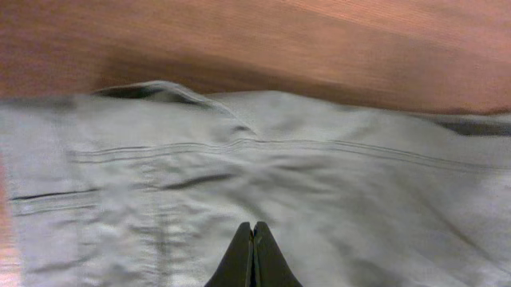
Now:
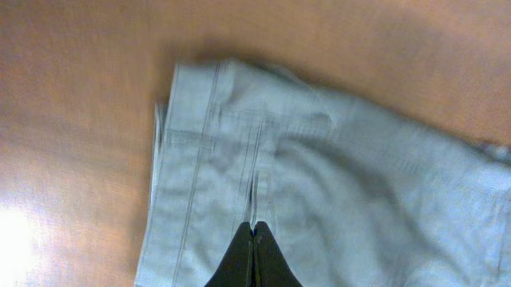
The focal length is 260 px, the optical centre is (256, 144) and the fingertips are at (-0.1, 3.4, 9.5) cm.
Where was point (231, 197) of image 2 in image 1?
[137, 252]
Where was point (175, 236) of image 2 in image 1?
out of view
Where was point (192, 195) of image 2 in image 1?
[79, 267]
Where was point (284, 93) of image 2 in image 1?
[175, 118]
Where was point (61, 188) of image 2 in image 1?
out of view
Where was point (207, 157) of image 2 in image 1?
[90, 216]
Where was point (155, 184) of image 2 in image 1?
[22, 266]
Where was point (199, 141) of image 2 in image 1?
[69, 201]
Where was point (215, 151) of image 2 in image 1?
[102, 204]
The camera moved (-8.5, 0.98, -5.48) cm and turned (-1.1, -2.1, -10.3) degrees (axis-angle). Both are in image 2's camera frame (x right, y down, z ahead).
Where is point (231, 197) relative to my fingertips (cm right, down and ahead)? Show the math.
In image 1: (137, 252)
Lens distortion: small
Without the rotation = (137, 252) rotated by (1.1, 2.1, 10.3) degrees = (133, 223)
Disparity in x = 133 − 231 = -98 px
Pixels from centre = 133 − 256 = -123 px
Depth = (focal length × move right − pixels from centre × move ahead) / disparity = (260 × (-8.5) − (-123) × (-5.48)) / (-98) = (-2210 − 674.04) / (-98) = -2884.04 / (-98) = 29.4 cm
Right of the camera = (x − centre x) × depth / focal length = (231 − 256) × 29.4 / 260 = -2.8 cm
Down from the camera = (y − centre y) × depth / focal length = (197 − 144) × 29.4 / 260 = 6.0 cm
Offset = (right, down, depth) − fingertips = (-2.8, 6.0, 29.4) − (-0.1, 3.4, 9.5) = (-2.7, 2.6, 19.9) cm
Between the fingers? no
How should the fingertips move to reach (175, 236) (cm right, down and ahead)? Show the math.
In image 1: out of view, so can't triangulate
Estimated depth ≈ 27.6 cm
Right of the camera = (x − centre x) × depth / focal length = (175 − 256) × 27.6 / 260 = -8.6 cm
Down from the camera = (y − centre y) × depth / focal length = (236 − 144) × 27.6 / 260 = 9.8 cm
Offset = (right, down, depth) − fingertips = (-8.6, 9.8, 27.6) − (-0.1, 3.4, 9.5) = (-8.5, 6.4, 18.1) cm
Between the fingers? no
